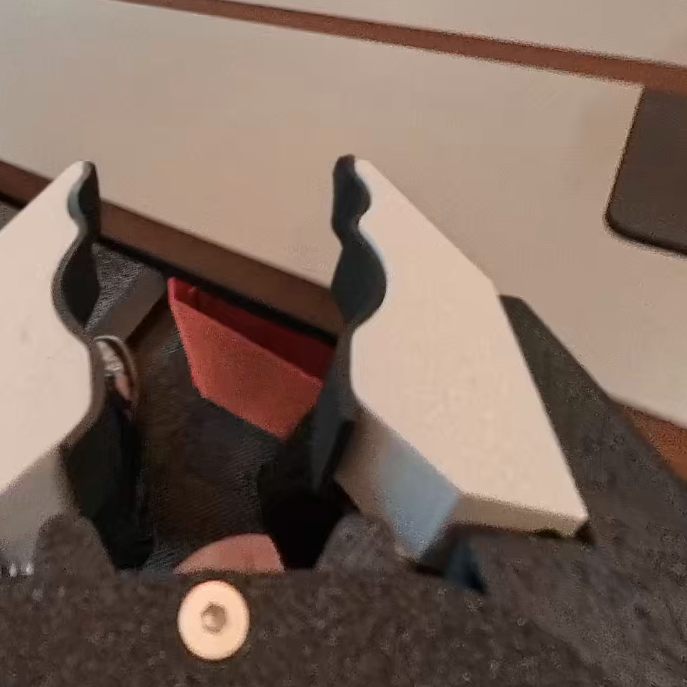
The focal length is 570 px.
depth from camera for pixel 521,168 Roughly 24.4 centimetres from the viewpoint.
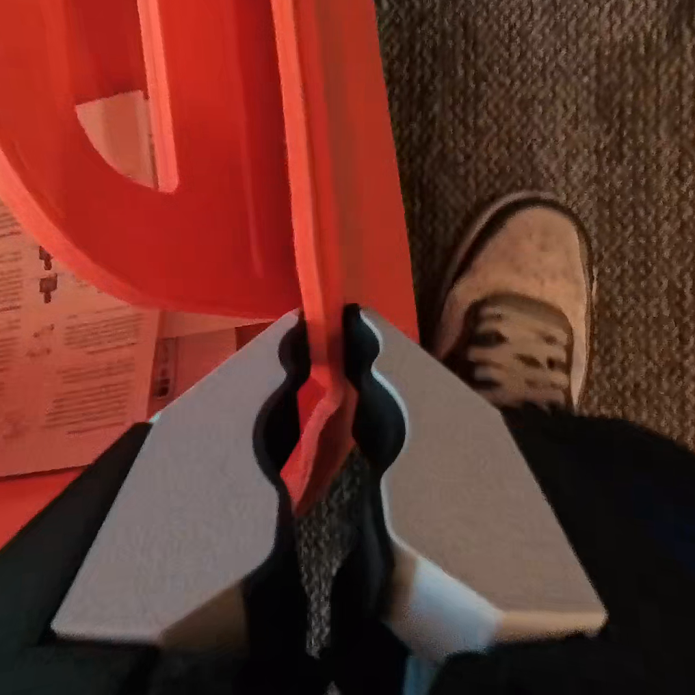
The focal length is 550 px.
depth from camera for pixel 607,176 Roughly 40.1 centimetres from the viewpoint.
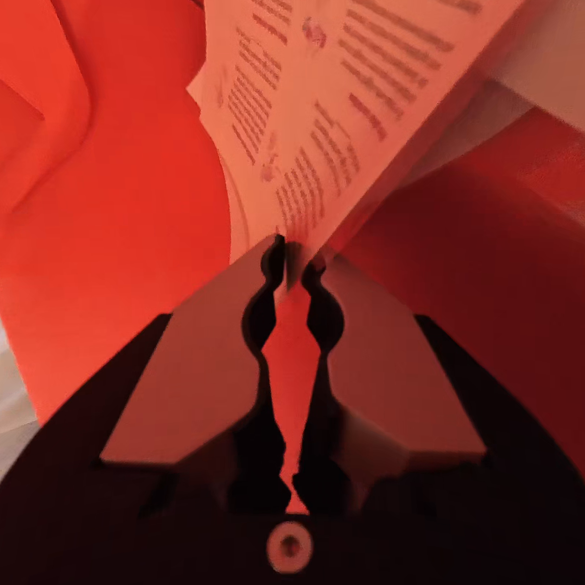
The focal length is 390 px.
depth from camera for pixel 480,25 Roughly 6.9 centimetres from the viewpoint.
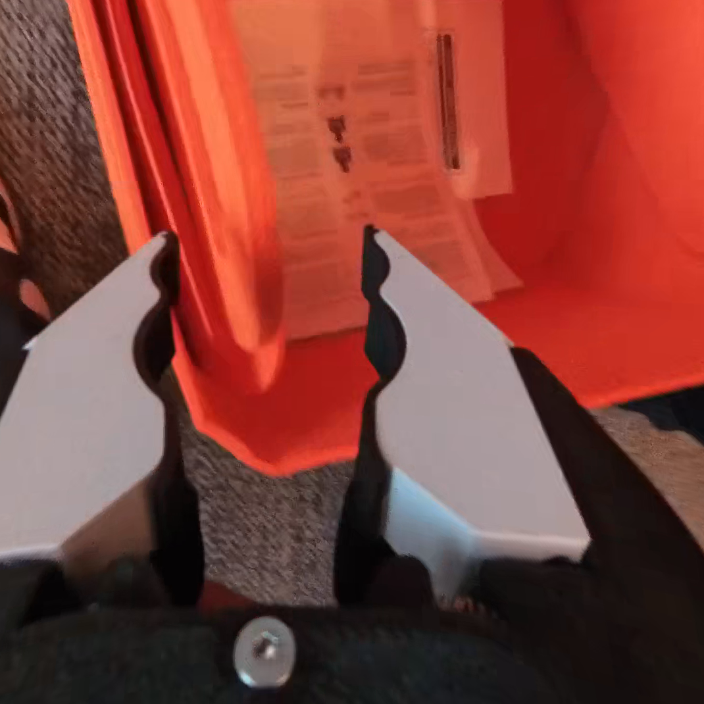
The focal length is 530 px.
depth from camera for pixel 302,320 Roughly 38.5 centimetres from the viewpoint.
